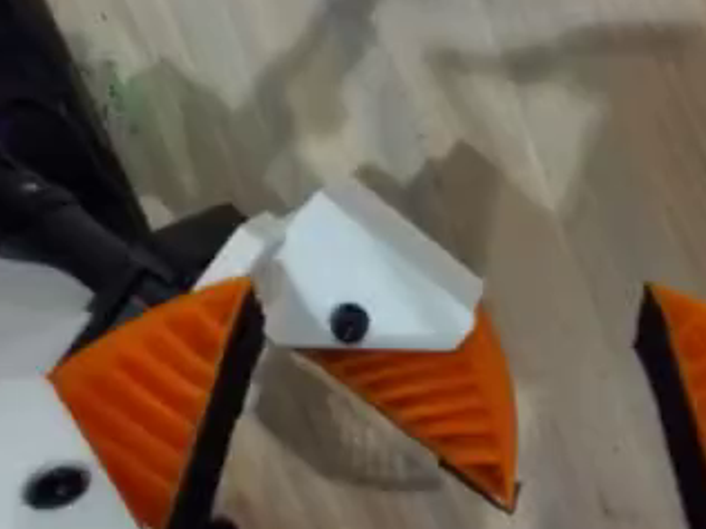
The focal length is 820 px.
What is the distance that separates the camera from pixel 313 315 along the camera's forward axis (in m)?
0.214

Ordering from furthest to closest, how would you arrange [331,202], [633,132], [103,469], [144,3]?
1. [144,3]
2. [633,132]
3. [331,202]
4. [103,469]

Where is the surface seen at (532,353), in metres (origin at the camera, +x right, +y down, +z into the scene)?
(0.086, 0.043, 0.383)

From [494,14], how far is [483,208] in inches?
3.38

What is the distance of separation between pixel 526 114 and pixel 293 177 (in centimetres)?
11.5

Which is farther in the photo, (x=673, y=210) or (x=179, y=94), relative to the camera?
(x=179, y=94)

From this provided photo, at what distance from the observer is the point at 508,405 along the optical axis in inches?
8.83

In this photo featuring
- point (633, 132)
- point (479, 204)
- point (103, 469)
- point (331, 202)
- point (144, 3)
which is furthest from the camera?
point (144, 3)

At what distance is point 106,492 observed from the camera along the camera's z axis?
0.118m

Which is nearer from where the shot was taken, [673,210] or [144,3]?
[673,210]

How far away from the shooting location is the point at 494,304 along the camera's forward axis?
38.3 cm

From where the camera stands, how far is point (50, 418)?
0.135 metres

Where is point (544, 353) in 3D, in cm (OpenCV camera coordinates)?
(9.1, 4.3, 38.1)

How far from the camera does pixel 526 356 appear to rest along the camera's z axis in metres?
0.384

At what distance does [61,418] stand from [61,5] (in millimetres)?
329

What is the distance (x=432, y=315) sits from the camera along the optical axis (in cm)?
20.7

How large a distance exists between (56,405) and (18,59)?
31.6 cm

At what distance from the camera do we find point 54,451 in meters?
0.127

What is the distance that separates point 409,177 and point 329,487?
171mm

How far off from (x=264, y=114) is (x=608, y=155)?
0.530 ft

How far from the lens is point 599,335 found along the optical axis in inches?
14.61

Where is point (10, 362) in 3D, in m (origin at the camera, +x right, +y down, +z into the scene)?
(-0.082, 0.024, 0.207)

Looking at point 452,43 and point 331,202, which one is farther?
point 452,43
